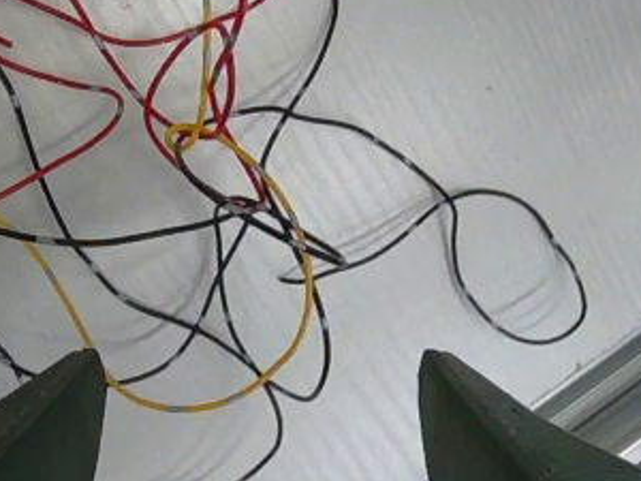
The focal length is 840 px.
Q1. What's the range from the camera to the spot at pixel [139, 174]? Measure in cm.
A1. approximately 21.8cm

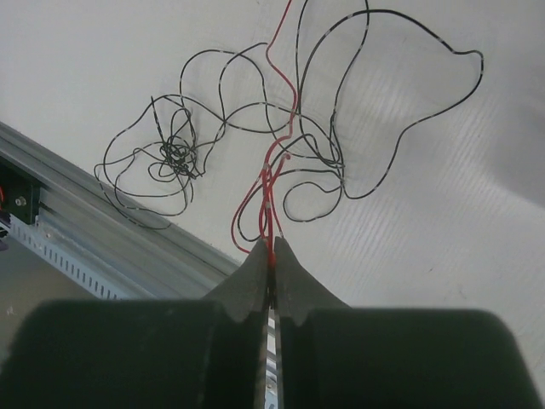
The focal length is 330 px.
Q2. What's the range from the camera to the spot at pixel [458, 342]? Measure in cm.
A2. approximately 3.1cm

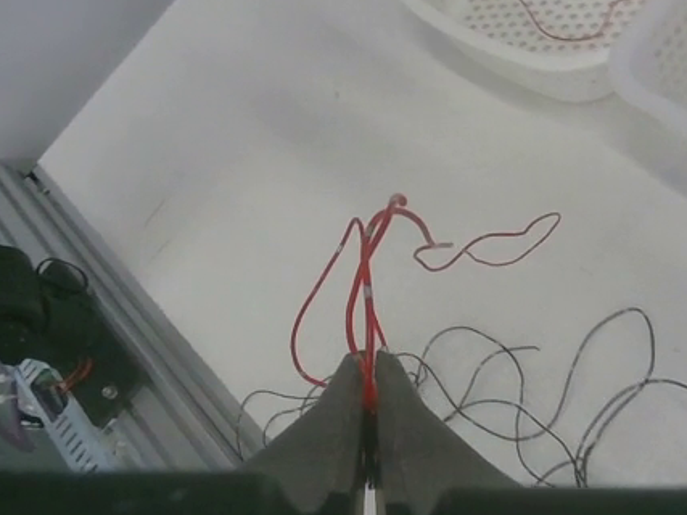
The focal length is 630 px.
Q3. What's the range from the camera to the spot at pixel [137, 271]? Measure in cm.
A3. approximately 65.3cm

